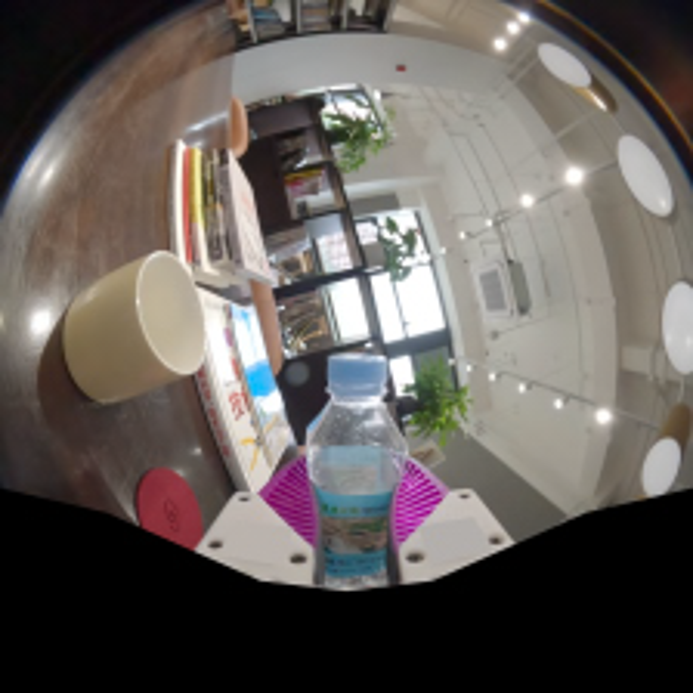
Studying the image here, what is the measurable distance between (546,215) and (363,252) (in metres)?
3.32

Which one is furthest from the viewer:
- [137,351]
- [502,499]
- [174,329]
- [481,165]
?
[481,165]

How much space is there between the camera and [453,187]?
4.96 metres

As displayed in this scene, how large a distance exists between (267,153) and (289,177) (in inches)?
9.95

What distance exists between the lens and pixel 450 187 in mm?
5093

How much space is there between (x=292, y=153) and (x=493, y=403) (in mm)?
6068

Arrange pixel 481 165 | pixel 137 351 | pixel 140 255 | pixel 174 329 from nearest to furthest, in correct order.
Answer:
pixel 137 351 → pixel 174 329 → pixel 140 255 → pixel 481 165

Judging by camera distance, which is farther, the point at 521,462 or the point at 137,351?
the point at 521,462

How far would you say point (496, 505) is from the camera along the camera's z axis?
2939mm

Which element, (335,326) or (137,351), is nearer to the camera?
(137,351)

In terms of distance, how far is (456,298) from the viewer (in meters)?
5.76

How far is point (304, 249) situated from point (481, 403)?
575.5 cm

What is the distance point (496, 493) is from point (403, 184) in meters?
6.64

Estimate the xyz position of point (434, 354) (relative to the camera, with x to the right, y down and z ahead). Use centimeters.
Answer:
(213.9, 20.7, 641.0)

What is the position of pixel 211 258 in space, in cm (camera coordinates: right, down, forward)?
(-18.6, -12.0, 32.6)

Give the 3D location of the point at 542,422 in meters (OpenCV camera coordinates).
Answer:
(3.357, 1.315, 3.591)

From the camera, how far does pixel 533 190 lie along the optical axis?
272.7cm

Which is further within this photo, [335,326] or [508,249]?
[335,326]

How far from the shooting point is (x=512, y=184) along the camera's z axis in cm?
313.3

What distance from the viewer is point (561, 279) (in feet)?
9.34

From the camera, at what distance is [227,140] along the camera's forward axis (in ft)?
1.92

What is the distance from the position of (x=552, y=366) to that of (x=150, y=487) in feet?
15.59

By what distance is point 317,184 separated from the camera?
4.952 feet
